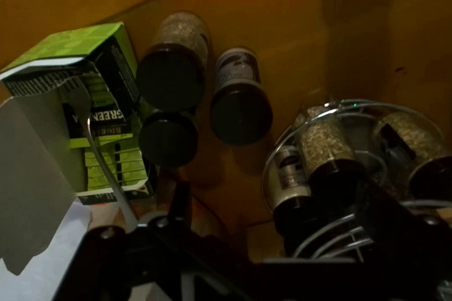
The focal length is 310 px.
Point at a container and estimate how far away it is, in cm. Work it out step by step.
Location: (240, 111)
Endpoints: (214, 96), (266, 96)
Span in the image = 266 − 214 = 52 px
True span ≈ 3.6 cm
Distance = focal length × true span ÷ span in the image = 310 × 3.6 ÷ 52 = 21.5 cm
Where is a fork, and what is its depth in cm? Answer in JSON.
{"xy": [75, 90], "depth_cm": 26.0}
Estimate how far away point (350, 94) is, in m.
0.298
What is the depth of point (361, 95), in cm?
29.8
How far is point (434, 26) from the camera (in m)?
0.258
